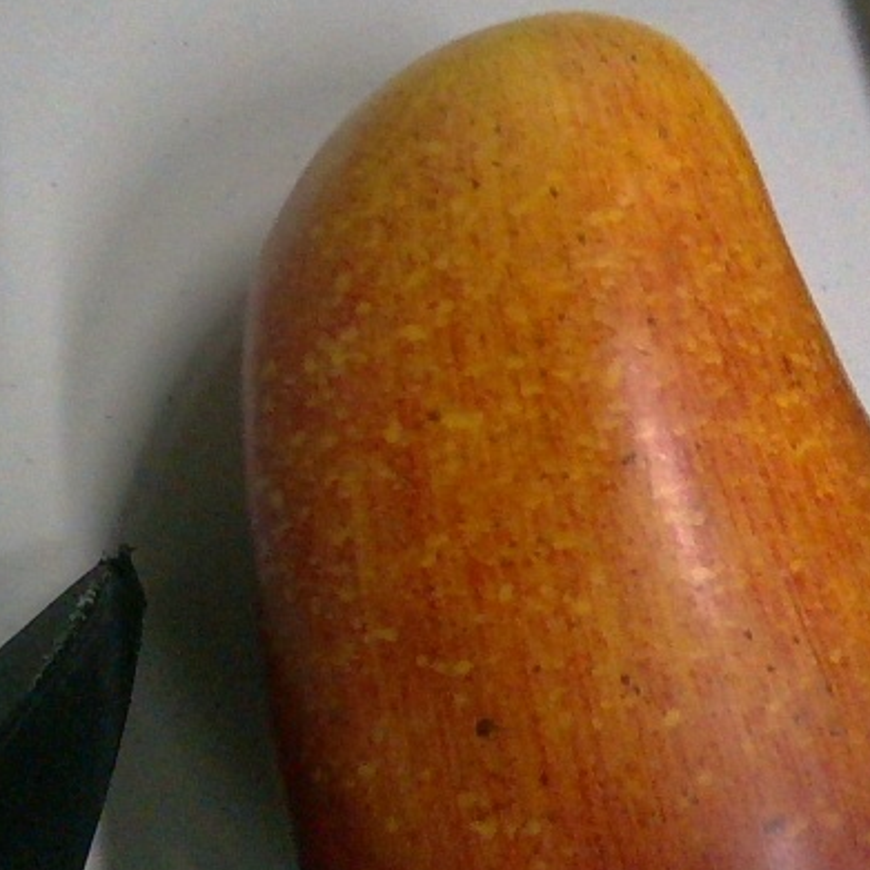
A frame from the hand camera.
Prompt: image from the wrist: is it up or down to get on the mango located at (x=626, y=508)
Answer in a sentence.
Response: Pointing the TCP at the mango located at (x=626, y=508) means moving it in the image up.

